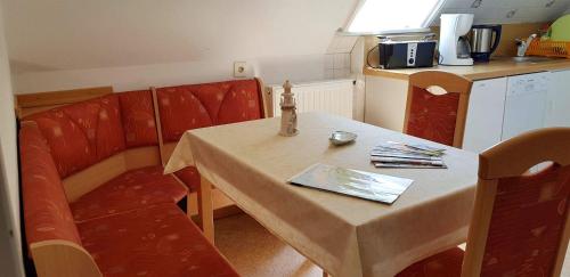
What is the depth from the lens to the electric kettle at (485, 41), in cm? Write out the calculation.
Edge pixels: (485, 24), (485, 62)
Actual span across the line of sight ~ 29.8 cm
Apparent span = 62 - 24 = 38 px
Focal length ~ 440 px
Depth = focal length * actual span / apparent span = 440 * 29.8 / 38 = 345.1 cm
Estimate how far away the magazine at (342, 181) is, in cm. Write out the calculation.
Edge pixels: (298, 174), (404, 192)
Actual span across the line of sight ~ 32.4 cm
Apparent span = sqrt((404 - 298)**2 + (192 - 174)**2) = 108 px
Depth = focal length * actual span / apparent span = 440 * 32.4 / 108 = 132.0 cm
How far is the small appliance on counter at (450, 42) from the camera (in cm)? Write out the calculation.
Edge pixels: (456, 13), (456, 65)
Actual span across the line of sight ~ 39.0 cm
Apparent span = 65 - 13 = 52 px
Depth = focal length * actual span / apparent span = 440 * 39.0 / 52 = 330.0 cm
